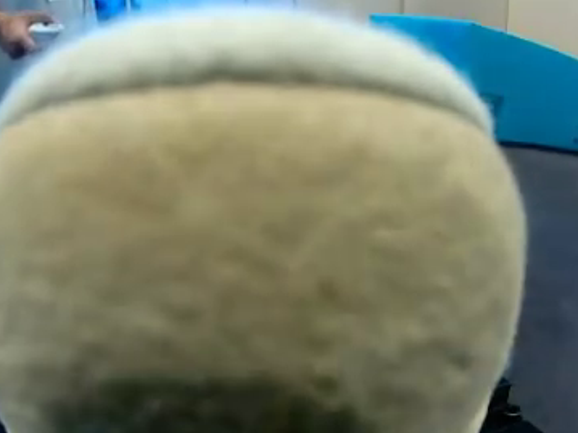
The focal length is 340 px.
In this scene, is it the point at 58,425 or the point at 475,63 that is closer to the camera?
the point at 58,425

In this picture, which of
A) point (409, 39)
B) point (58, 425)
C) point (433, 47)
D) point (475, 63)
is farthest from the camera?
point (409, 39)

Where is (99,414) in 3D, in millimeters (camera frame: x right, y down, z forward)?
(-27, 29, 37)

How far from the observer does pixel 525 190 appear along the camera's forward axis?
0.262 metres

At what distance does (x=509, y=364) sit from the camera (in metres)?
0.122

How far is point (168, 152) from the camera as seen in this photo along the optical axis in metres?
0.038

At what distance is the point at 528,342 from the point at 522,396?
0.111 ft

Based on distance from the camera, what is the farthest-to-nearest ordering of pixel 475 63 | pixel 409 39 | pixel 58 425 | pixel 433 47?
pixel 409 39 > pixel 433 47 > pixel 475 63 > pixel 58 425

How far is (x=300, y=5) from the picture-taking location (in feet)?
5.440

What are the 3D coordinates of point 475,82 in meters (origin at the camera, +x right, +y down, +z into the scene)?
(0.216, -0.153, 0.324)

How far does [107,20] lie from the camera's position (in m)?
1.466

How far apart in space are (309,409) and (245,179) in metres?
0.031

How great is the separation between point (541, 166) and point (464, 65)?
14.8 centimetres

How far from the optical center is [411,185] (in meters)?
0.040

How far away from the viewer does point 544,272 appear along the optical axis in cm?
17.1

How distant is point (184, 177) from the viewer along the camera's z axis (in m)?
0.038

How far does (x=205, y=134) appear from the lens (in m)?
0.038

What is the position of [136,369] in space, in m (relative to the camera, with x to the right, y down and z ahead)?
(-0.019, 0.020, 0.037)

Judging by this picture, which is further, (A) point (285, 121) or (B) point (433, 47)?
(B) point (433, 47)

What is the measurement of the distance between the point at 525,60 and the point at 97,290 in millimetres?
460

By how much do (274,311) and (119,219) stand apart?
0.021m

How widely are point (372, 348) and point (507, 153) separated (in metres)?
0.401
